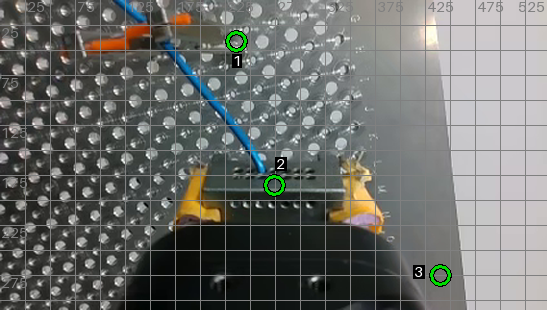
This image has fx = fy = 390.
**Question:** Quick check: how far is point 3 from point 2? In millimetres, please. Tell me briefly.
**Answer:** The distance of point 3 from point 2 is about 234 millimetres.

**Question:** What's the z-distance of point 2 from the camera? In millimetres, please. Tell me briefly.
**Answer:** Point 2 appears at a camera distance of 117 millimetres.

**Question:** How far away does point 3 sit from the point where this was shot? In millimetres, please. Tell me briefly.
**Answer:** The distance from the camera to point 3 is 296 millimetres.

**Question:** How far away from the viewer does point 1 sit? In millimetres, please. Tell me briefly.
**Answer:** The distance from the camera to point 1 is 259 millimetres.

